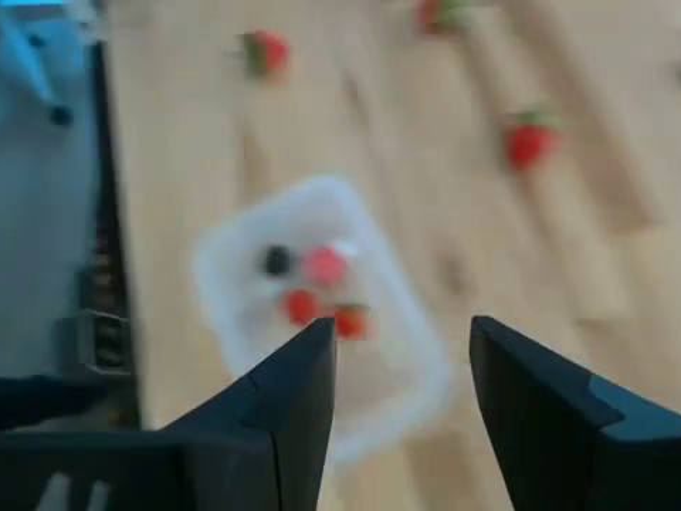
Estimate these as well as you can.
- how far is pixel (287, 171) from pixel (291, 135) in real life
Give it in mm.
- about 31 millimetres
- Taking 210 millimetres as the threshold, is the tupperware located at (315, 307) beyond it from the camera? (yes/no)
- yes
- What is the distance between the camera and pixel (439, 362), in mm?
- about 315 millimetres
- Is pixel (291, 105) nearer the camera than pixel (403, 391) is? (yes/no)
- no
